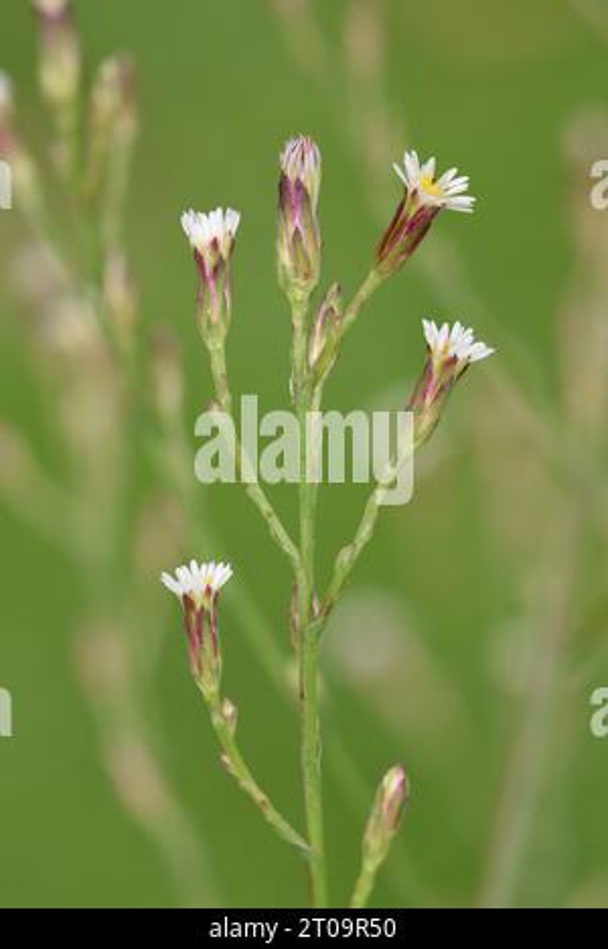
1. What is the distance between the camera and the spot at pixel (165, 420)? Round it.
The spot at pixel (165, 420) sits about 19 centimeters away.
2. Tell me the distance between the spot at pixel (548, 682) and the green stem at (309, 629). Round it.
~5 centimeters
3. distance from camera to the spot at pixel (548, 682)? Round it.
Estimated at 19 centimeters.
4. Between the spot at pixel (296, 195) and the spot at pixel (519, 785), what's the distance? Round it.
About 5 centimeters.
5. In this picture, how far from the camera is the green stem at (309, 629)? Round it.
It's 15 centimeters away.
